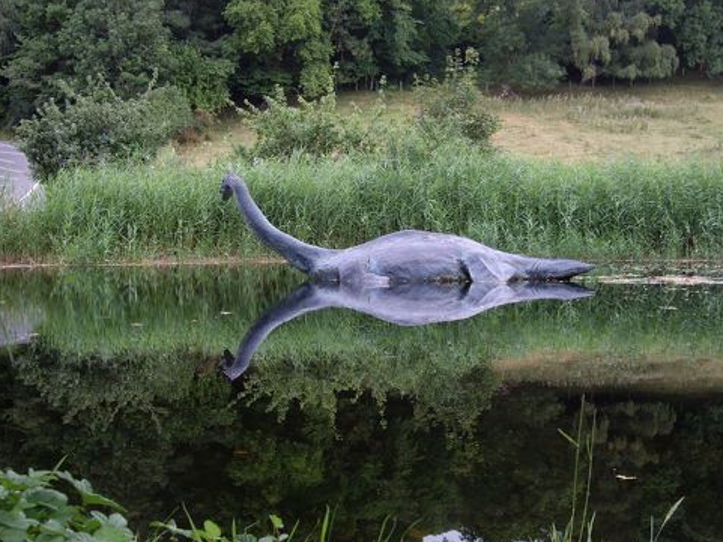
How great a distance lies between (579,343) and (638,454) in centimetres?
305

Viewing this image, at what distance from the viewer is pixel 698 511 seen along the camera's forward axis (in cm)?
392

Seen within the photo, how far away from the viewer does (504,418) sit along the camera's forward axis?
5.32 meters

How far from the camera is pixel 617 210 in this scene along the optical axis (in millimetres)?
14477

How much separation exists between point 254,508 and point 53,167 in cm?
1795

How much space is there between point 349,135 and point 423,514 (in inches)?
669

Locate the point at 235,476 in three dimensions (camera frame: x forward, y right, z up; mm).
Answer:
(4343, -569, -930)

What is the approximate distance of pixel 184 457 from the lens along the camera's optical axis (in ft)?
15.3

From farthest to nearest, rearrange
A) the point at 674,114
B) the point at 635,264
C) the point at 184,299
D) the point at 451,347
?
1. the point at 674,114
2. the point at 635,264
3. the point at 184,299
4. the point at 451,347

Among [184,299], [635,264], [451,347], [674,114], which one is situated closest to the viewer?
[451,347]

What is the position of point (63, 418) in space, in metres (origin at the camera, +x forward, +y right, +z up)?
(5.45, -1.67, -0.83)

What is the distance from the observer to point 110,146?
20.6 metres

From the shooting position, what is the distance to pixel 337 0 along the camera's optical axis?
47824 mm

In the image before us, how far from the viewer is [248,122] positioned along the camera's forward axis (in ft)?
69.8

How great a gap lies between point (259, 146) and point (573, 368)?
14.7 meters

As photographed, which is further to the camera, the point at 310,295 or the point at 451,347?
the point at 310,295

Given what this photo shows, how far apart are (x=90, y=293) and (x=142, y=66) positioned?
3276 centimetres

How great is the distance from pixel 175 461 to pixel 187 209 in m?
10.9

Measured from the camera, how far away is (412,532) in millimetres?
3686

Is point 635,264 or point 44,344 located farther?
point 635,264

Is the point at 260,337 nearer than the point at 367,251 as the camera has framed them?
Yes

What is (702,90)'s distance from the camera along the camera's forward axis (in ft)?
158

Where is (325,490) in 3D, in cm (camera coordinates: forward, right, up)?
(419, -16, -96)
